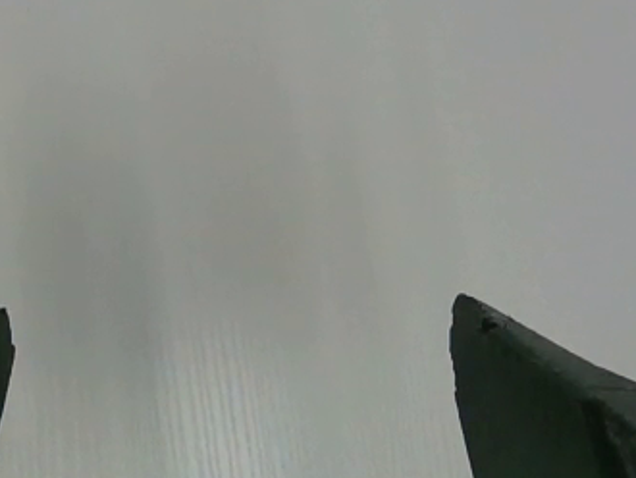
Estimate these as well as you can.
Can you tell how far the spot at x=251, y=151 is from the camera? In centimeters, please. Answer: It's 34.7cm away.
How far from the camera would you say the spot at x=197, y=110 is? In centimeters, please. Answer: Roughly 33.6cm from the viewpoint.
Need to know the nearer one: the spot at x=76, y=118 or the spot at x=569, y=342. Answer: The nearer one is the spot at x=76, y=118.
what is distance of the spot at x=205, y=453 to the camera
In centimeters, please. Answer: The camera is 31.0cm from the spot at x=205, y=453.
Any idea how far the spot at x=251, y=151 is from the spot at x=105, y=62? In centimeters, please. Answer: About 7.7cm, straight-line.
